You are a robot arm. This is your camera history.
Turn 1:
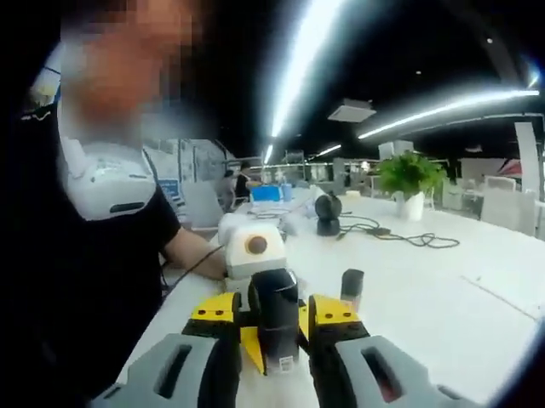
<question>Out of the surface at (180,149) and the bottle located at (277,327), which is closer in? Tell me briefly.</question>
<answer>The bottle located at (277,327) is the nearer one.</answer>
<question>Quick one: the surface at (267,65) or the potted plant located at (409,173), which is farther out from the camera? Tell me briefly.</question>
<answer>That's the surface at (267,65).</answer>
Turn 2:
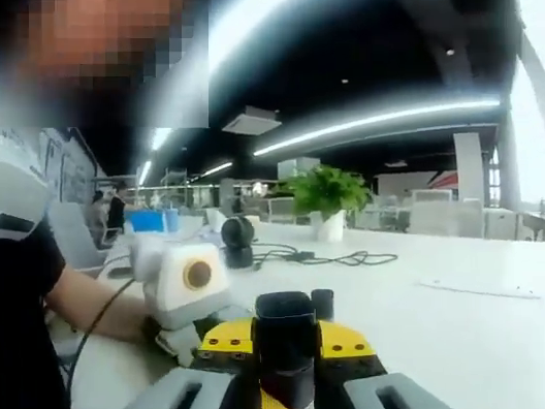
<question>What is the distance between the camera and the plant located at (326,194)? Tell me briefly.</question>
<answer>The depth is 81.0 cm.</answer>
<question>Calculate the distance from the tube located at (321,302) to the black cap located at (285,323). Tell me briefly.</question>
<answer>Best guess: 12.7 cm.</answer>
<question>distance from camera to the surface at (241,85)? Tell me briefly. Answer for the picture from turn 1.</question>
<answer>Maybe 255.3 cm.</answer>
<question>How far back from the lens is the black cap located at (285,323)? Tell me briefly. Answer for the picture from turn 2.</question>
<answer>Close to 8.7 cm.</answer>
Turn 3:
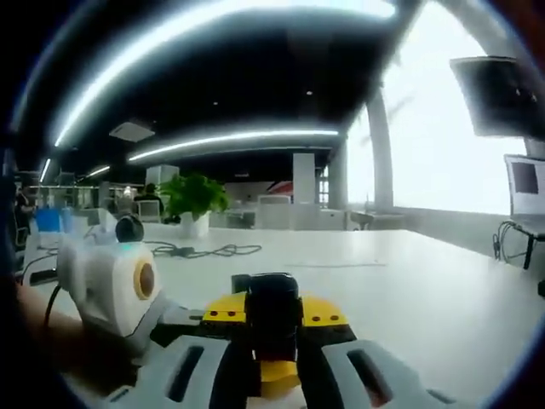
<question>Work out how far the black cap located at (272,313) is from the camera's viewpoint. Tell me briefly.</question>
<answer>Depth: 8.9 cm.</answer>
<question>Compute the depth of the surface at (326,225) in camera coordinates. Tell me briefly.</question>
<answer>263.4 cm from the camera.</answer>
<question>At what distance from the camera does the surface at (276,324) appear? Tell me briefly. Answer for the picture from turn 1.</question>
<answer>I'd say 9.7 cm.</answer>
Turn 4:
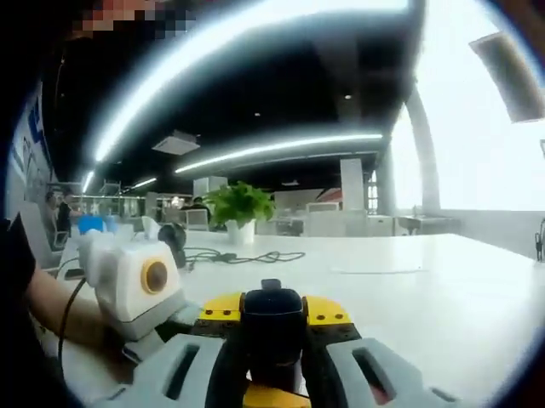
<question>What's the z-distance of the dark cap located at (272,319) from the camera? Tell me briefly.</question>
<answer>7.8 cm.</answer>
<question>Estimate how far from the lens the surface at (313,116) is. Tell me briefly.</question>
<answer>It's roughly 296.4 cm from the lens.</answer>
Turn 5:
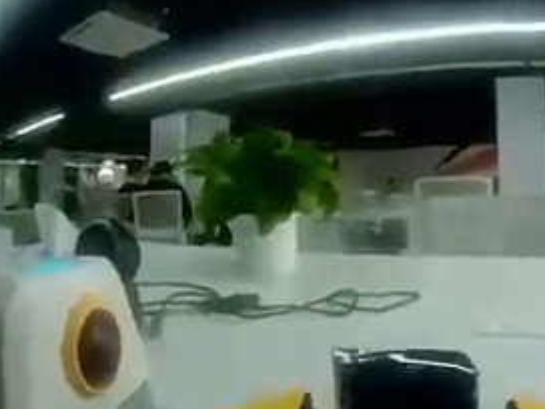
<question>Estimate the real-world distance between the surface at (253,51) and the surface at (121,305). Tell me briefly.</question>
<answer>Best guess: 436.8 cm.</answer>
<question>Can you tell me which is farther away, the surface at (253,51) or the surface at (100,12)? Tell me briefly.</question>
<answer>Probably the surface at (253,51).</answer>
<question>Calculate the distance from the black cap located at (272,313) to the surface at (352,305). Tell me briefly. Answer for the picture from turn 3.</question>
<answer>Roughly 23.0 cm in a straight line.</answer>
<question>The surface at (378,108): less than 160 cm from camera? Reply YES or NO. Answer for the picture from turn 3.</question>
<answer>NO.</answer>
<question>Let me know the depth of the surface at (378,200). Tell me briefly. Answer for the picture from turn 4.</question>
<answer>It's roughly 445.9 cm from the lens.</answer>
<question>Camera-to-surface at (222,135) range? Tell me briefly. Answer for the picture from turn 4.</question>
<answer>348.8 cm.</answer>
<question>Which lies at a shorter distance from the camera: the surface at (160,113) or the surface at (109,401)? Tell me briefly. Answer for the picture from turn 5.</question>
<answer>Should be the surface at (109,401).</answer>
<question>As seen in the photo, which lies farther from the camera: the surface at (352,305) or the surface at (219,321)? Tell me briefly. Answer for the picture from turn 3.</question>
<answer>I think the surface at (352,305).</answer>
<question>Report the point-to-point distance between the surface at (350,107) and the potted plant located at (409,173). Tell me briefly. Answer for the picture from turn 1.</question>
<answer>roughly 330.5 cm</answer>
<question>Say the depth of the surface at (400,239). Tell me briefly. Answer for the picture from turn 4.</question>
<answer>Its depth is about 73.9 cm.</answer>
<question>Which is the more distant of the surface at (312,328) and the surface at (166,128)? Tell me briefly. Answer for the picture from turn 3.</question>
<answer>The surface at (166,128) is deeper.</answer>
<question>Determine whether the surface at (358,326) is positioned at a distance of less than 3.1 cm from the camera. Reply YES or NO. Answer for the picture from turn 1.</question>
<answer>NO.</answer>
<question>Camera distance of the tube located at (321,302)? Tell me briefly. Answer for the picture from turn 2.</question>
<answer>Looks like 19.8 cm.</answer>
